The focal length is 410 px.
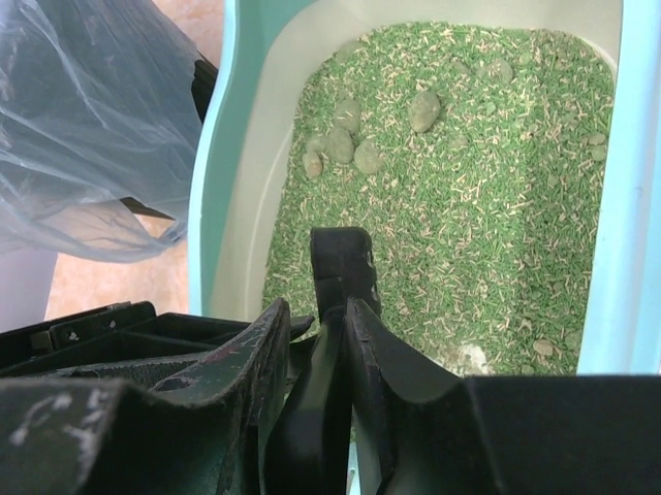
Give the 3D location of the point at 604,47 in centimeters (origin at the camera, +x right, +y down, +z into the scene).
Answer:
(21.6, -16.0, 31.4)

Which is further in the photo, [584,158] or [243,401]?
[584,158]

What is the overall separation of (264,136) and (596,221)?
0.982 feet

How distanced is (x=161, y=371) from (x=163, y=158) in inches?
9.03

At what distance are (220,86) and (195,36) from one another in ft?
1.09

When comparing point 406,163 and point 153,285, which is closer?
point 406,163

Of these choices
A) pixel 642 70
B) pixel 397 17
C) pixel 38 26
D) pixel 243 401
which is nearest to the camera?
pixel 243 401

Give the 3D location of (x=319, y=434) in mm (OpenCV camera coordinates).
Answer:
(-2, 36, 79)

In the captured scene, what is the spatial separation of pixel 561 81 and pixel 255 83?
264 millimetres

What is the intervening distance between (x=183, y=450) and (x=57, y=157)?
11.25 inches

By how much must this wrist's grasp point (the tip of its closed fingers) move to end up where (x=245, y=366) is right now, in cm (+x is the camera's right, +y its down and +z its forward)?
(-1.4, 0.4, -6.4)

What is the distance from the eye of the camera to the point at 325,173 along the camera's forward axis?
40.7 cm

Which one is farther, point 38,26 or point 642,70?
point 38,26

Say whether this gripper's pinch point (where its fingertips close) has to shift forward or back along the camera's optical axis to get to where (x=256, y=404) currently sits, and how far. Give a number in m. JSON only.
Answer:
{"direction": "back", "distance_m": 0.062}

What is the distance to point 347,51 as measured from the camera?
0.40 metres

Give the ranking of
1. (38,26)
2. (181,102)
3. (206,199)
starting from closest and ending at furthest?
1. (38,26)
2. (206,199)
3. (181,102)

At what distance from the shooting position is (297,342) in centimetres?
15.4

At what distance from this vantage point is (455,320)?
35.1 centimetres

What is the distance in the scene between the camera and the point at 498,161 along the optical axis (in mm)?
339

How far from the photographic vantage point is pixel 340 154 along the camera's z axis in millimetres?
390

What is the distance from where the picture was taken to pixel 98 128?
27.6 centimetres

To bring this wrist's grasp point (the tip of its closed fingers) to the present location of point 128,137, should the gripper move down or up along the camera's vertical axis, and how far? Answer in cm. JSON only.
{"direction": "up", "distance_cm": 10.3}

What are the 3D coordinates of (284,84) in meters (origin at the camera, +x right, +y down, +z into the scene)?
(-0.046, -0.168, 0.406)

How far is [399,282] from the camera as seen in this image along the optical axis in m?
0.38

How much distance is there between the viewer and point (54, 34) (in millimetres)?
240

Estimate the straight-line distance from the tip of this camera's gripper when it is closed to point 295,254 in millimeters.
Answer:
268

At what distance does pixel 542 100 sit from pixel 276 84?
0.24 metres
